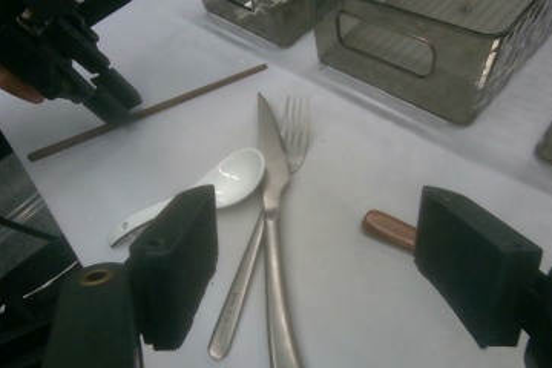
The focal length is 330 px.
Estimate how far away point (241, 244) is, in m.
0.231
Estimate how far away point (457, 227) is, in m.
0.079
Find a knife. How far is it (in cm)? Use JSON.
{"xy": [282, 347], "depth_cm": 18.8}
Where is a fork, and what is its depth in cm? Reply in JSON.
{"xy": [295, 123], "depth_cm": 28.3}
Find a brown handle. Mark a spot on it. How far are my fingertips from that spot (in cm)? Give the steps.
Where the fingertips would meet: at (312, 203), depth ≈ 11.2 cm
Brown handle: at (381, 224), depth ≈ 21.0 cm
Ahead = object depth − fingertip depth = 21.0 − 11.2 = 9.8 cm
Right of the fingertips ≈ 5.1 cm
Down from the fingertips ≈ 1.9 cm
Distance = √(ahead² + right² + down²) = √(9.8² + 5.1² + 1.9²) = 11.2 cm
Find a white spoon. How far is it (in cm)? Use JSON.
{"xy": [235, 175], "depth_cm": 24.8}
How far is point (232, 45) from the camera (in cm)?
36.1
